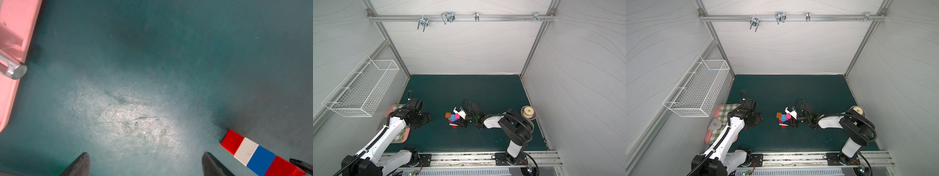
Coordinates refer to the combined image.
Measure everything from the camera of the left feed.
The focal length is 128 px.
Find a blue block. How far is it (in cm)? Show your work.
Position in the image: (260, 161)
Edges: (254, 172), (267, 150)
Apparent size = sqrt((267 - 254)**2 + (172 - 150)**2) = 26 px
Physical size ~ 3.2 cm
Depth = focal length * physical size / apparent size = 128 * 3.2 / 26 = 15.8 cm
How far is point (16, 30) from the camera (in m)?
0.134
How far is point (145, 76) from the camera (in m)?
0.175
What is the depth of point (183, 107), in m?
0.196
